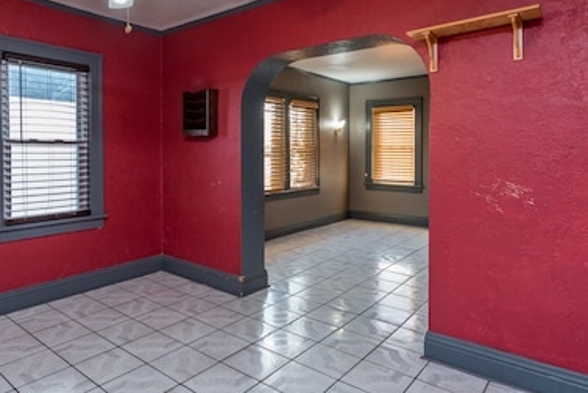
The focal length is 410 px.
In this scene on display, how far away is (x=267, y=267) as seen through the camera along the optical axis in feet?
15.8

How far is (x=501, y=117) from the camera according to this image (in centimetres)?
252

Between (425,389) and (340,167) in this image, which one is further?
(340,167)

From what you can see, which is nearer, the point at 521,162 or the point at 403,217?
the point at 521,162

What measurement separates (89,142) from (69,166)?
282mm

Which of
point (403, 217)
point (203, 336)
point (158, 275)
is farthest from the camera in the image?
point (403, 217)

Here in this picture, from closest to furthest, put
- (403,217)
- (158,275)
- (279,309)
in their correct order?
1. (279,309)
2. (158,275)
3. (403,217)

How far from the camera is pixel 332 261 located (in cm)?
514

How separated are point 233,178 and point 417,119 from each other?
14.6 ft

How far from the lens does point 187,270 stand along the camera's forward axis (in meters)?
4.15

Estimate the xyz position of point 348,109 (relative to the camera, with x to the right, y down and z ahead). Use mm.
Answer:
(965, -1659, 7861)

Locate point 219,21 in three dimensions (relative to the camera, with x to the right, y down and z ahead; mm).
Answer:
(-716, -1658, 3675)

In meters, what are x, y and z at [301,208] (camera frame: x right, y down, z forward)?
(0.07, 0.16, 6.80)

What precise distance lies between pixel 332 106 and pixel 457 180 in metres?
4.92

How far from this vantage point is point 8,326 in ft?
9.53

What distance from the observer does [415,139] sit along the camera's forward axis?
7.30 meters

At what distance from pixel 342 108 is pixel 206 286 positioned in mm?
4750

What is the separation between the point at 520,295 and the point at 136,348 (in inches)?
92.9

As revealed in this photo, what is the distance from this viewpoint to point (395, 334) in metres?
3.23

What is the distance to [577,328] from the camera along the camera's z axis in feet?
8.10

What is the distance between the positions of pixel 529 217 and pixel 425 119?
4953 mm

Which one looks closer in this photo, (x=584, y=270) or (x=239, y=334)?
(x=584, y=270)

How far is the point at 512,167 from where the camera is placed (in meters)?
2.53
